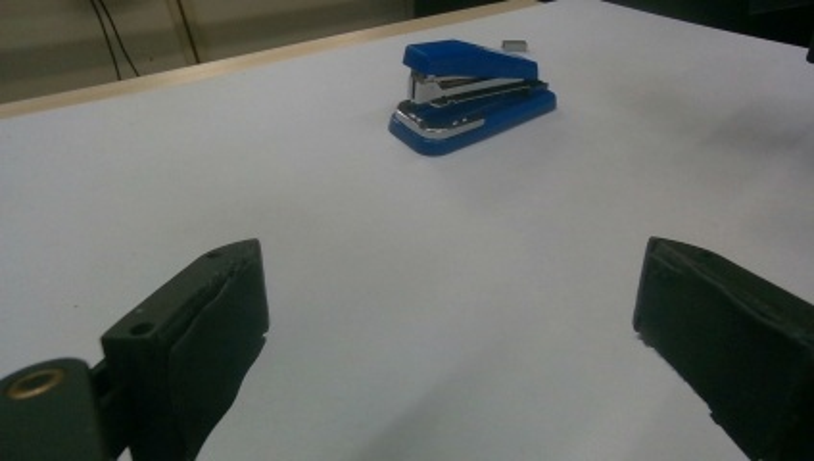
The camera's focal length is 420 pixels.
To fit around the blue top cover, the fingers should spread 20mm.
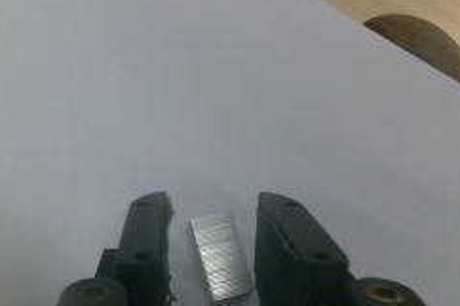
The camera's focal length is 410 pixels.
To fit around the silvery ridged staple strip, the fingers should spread 12mm.
